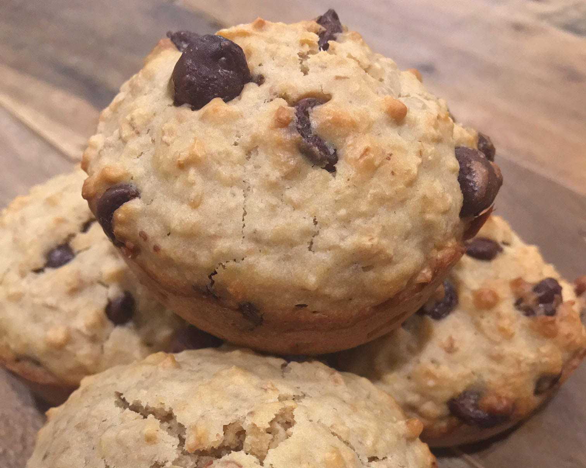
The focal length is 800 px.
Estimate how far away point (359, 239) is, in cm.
13.3
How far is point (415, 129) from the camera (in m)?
0.142
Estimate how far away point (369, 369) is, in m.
0.163
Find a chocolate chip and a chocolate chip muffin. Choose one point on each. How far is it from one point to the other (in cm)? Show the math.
Chocolate chip: pixel (209, 71), depth ≈ 13.8 cm
Chocolate chip muffin: pixel (285, 183), depth ≈ 13.4 cm
Difference in the image plane ≈ 2.4 cm
Depth difference = 13.8 - 13.4 = 0.4 cm
Straight-line distance = sqrt(difference in the image plane^2 + depth difference^2) = sqrt(2.4^2 + 0.4^2) = 2.4 cm
